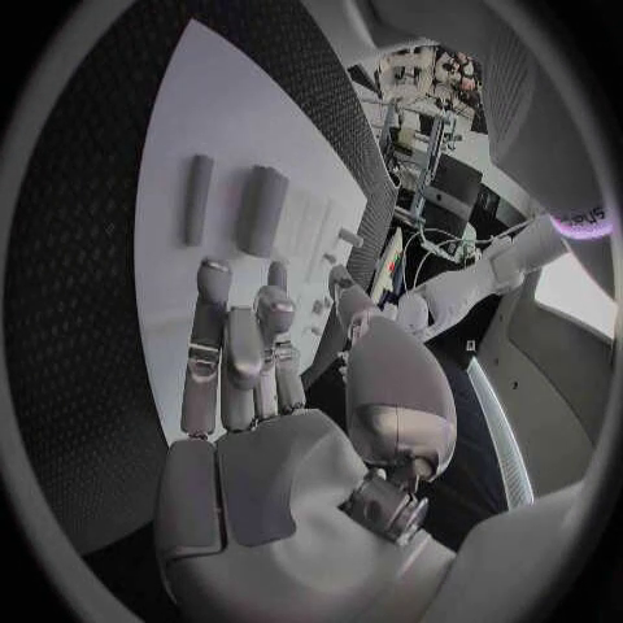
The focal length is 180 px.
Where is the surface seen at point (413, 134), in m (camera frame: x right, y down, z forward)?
(0.765, -1.013, 0.871)

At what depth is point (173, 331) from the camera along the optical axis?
12.6 centimetres

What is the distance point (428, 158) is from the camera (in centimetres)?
78.3

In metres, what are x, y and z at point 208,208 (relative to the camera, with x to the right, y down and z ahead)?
(-0.076, -0.062, 0.113)

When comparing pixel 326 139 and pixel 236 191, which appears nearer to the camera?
pixel 236 191

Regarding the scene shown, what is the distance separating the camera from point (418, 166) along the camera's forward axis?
0.831m

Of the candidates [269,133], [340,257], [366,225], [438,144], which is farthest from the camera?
[438,144]

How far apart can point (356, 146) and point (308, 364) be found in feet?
1.327

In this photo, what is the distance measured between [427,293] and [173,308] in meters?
0.524

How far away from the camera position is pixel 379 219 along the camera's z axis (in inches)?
18.72

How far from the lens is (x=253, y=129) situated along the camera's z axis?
0.362 ft

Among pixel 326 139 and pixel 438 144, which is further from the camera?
pixel 438 144

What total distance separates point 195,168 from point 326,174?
167mm

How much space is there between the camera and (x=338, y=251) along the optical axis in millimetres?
318

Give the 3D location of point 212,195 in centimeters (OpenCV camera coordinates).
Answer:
(-7.2, -7.0, 11.1)

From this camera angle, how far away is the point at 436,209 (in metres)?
0.895

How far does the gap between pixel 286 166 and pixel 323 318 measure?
293 mm

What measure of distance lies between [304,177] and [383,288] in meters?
1.440

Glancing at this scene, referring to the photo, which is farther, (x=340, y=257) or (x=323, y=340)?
(x=323, y=340)

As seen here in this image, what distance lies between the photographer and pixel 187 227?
0.103m

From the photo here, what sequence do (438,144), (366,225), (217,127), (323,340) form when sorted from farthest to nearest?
(438,144)
(323,340)
(366,225)
(217,127)

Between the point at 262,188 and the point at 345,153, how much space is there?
18.5 cm

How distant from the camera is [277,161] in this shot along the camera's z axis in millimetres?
142
